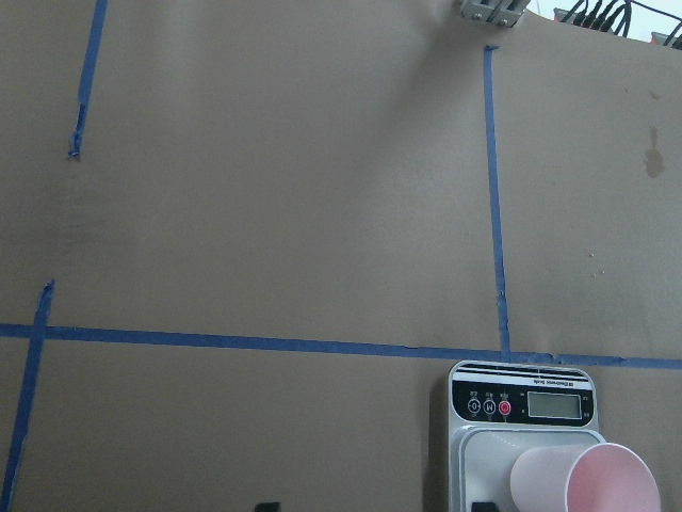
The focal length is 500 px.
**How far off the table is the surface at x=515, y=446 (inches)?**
It's 1.3 inches up.

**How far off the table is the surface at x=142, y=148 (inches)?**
Its height is 0.0 inches.

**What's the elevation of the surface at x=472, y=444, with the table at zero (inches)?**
It's 1.2 inches up.

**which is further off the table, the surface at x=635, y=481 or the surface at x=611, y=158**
It's the surface at x=635, y=481.

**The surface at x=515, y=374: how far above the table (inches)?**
It's 0.7 inches up.

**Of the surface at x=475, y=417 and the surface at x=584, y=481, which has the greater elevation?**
The surface at x=584, y=481 is higher.

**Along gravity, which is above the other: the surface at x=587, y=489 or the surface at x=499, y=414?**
The surface at x=587, y=489 is higher.

